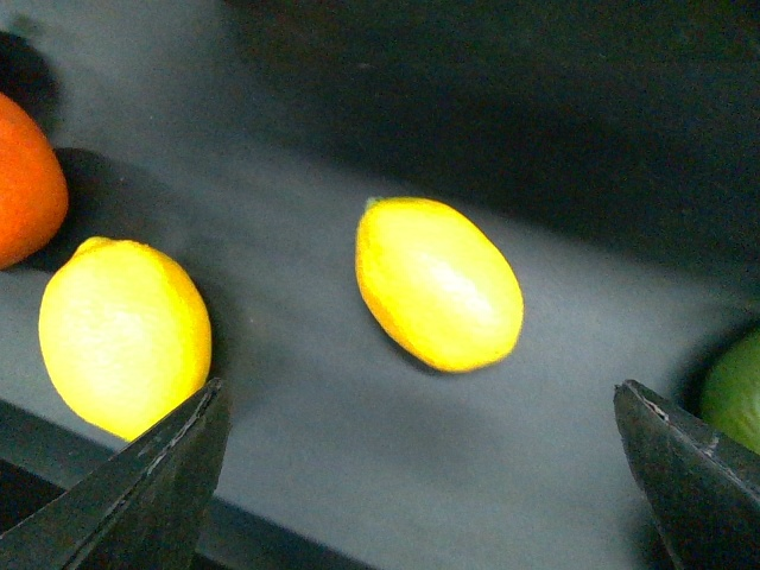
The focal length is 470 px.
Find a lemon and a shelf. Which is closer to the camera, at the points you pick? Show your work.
Lemon: pixel (438, 284), depth: about 18.7 cm
Shelf: pixel (358, 464), depth: about 23.1 cm
Depths: 18.7 < 23.1
Closer: lemon
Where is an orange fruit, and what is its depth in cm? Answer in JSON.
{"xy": [24, 178], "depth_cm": 22.1}
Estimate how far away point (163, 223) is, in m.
0.262
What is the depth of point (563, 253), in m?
0.238
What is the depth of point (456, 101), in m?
0.257
